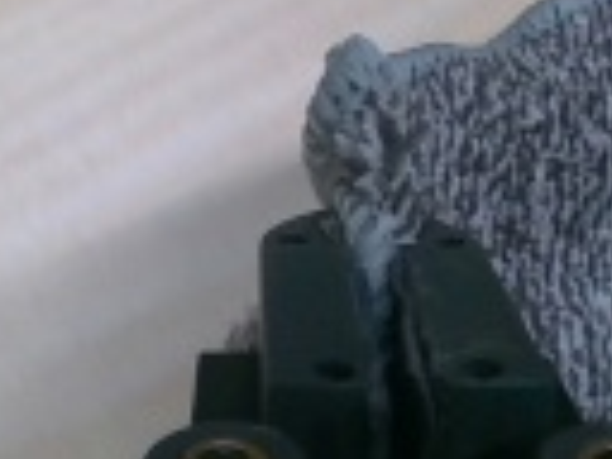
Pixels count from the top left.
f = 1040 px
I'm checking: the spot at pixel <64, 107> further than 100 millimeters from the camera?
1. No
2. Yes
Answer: 2
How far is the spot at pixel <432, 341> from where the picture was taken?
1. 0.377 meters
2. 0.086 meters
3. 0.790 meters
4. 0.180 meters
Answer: 2
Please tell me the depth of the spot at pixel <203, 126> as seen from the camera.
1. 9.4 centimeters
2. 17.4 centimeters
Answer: 2
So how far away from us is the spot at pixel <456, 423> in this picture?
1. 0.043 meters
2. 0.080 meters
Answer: 2
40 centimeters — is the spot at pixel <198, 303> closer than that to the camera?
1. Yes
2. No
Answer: 1
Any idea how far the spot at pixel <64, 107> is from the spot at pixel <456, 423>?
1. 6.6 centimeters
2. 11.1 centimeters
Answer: 2
